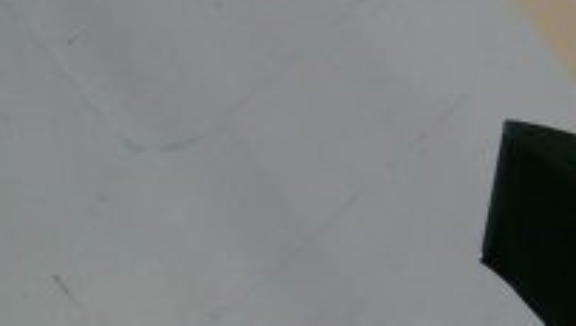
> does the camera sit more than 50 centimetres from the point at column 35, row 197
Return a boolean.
false
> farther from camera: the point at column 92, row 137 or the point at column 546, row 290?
point at column 92, row 137
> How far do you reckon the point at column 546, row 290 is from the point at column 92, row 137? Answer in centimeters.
23.1
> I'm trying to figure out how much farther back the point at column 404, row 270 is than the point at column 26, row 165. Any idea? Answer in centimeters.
5.0
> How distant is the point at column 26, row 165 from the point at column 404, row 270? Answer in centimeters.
19.2
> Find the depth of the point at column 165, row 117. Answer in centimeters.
29.4
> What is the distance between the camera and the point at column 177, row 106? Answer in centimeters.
29.6
